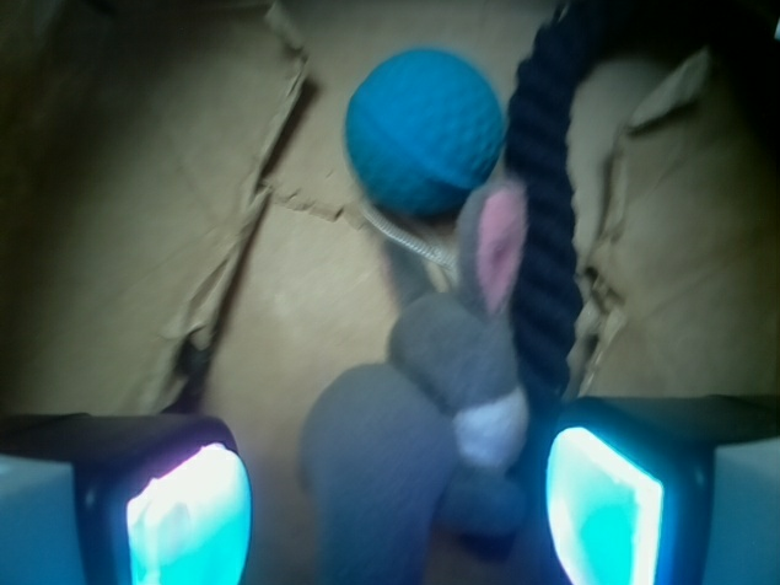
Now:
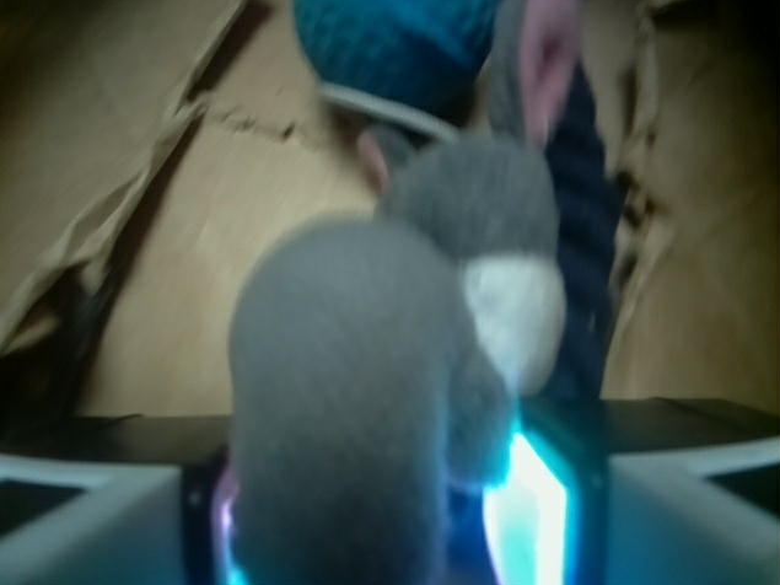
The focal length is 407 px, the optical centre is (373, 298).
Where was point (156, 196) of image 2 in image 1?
[238, 267]
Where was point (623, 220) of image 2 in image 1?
[590, 302]
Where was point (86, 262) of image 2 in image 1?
[199, 329]
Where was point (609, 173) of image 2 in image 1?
[583, 263]
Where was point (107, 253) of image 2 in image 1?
[213, 321]
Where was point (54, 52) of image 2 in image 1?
[127, 122]
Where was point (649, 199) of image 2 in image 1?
[610, 288]
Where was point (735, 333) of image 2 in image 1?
[666, 386]
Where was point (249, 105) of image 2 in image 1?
[306, 190]
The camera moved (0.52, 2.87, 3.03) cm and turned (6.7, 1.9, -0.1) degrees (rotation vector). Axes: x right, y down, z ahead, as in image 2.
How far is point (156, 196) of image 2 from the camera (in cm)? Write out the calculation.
In image 1: (238, 267)
Lens distortion: small
With the camera's turn undone = (238, 267) rotated by (-6.7, -1.9, 0.1) degrees = (223, 314)
Disparity in y = 314 − 196 = 118 px
Pixels from centre = 314 − 298 = 16 px
Depth = (focal length × move down − pixels from centre × move ahead) / disparity = (407 × 2.87 − 16 × 3.03) / 118 = (1168.09 − 48.48) / 118 = 1119.61 / 118 = 9.5 cm
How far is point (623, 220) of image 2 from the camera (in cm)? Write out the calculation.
In image 1: (590, 302)
Lens distortion: too large to triangulate
Depth by eye ≈ 7.9 cm
